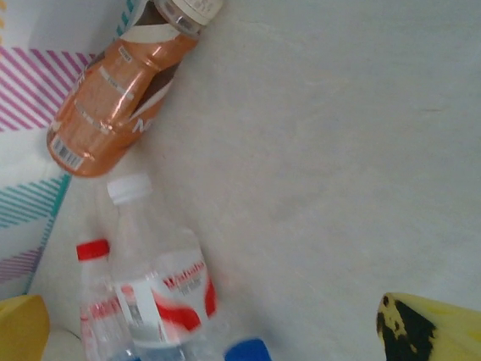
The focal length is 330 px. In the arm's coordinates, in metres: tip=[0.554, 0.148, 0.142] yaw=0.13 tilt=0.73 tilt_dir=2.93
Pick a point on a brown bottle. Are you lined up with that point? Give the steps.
Brown bottle: pixel (116, 95)
Going straight down, the gripper lands at: (351, 210)
Gap right in the picture ≈ -0.132 m
Gap up in the picture ≈ 0.064 m
Picture right, in the arm's axes = (cos(yaw), sin(yaw)) = (cos(0.13), sin(0.13)) = (0.992, 0.130)
Picture up, in the arm's axes = (-sin(yaw), cos(yaw)) = (-0.130, 0.992)
Move = gap right × picture right + gap up × picture up = -0.132 × (0.992, 0.130) + 0.064 × (-0.130, 0.992) = (-0.139, 0.046) m
Target = tip + move = (0.554, 0.148) + (-0.139, 0.046) = (0.415, 0.194) m
Length of the move = √((-0.139)² + 0.046²) = 0.146 m
Lined up (within 0.02 m)? 0.146 ≥ 0.02, so no
